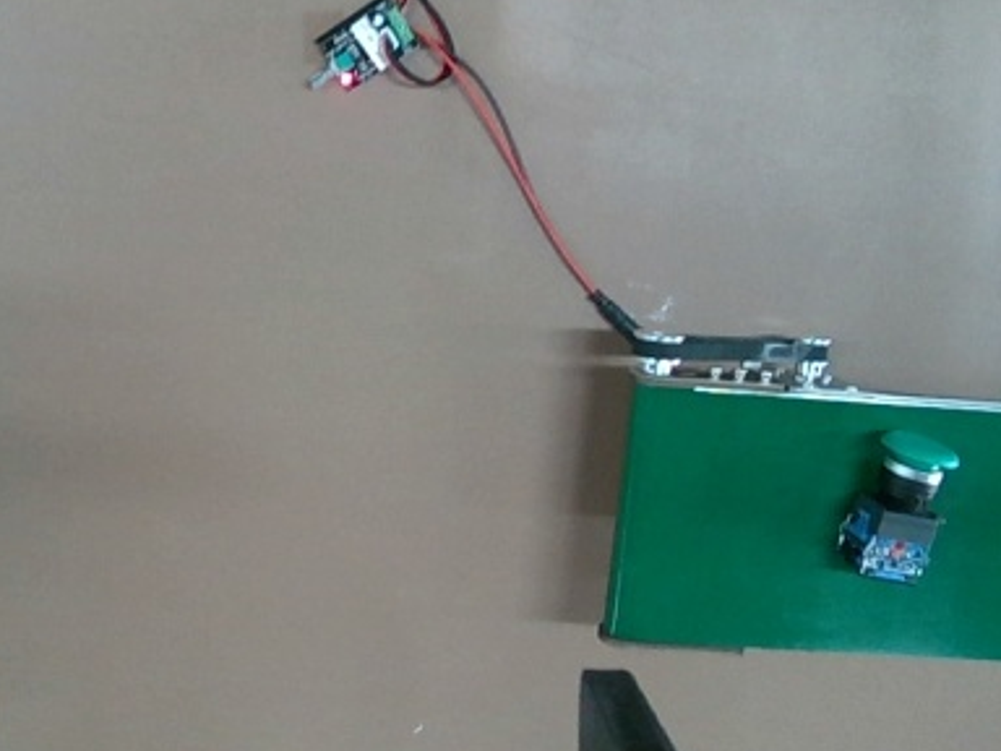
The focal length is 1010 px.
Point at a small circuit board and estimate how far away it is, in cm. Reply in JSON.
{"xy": [358, 50], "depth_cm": 57.8}
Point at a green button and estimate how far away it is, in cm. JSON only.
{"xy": [913, 449], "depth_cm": 55.4}
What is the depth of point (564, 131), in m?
0.597
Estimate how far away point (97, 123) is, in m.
0.590
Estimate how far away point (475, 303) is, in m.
0.613
